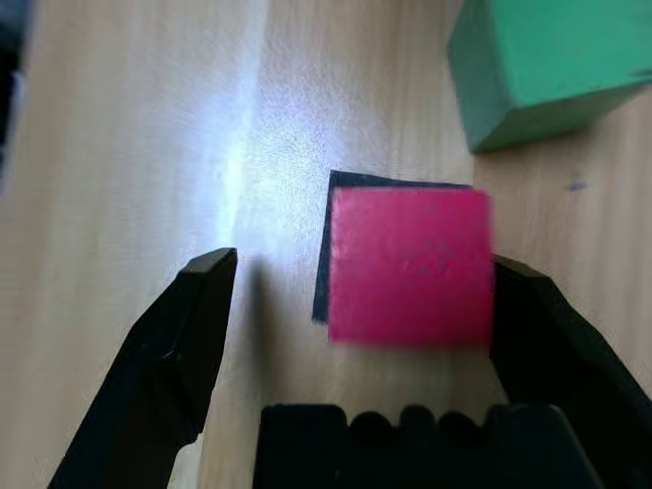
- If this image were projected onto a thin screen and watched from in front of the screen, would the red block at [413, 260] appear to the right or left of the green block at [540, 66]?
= left
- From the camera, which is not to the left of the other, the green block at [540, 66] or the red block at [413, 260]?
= the green block
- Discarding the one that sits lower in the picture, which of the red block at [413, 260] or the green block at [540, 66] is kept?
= the green block
